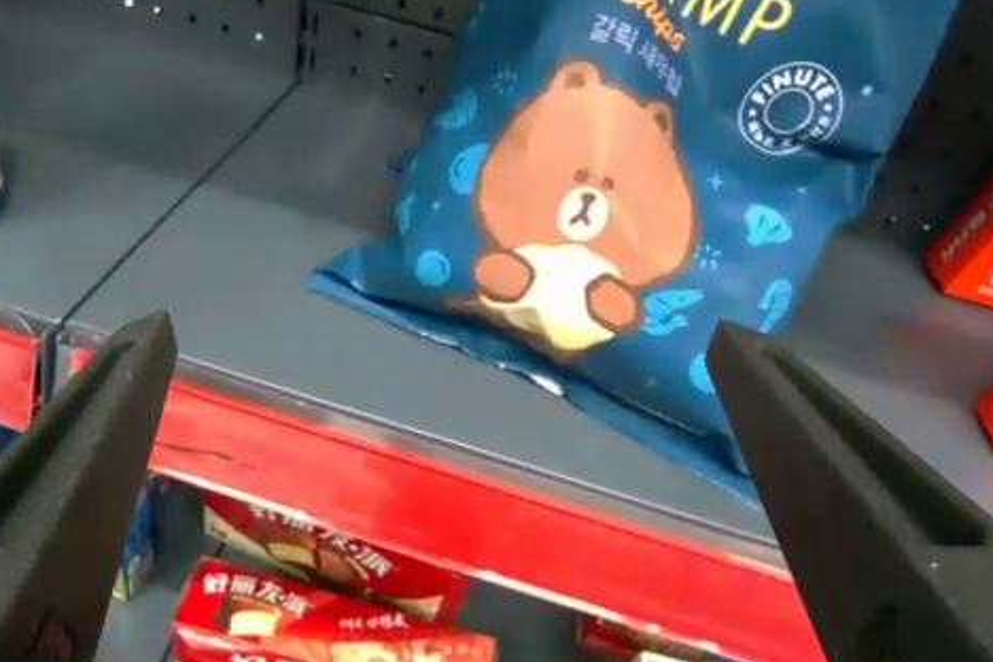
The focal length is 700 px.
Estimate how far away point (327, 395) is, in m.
0.252
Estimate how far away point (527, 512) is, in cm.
24.2
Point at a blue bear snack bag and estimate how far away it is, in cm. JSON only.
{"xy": [639, 175], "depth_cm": 22.6}
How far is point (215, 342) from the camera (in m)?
0.263
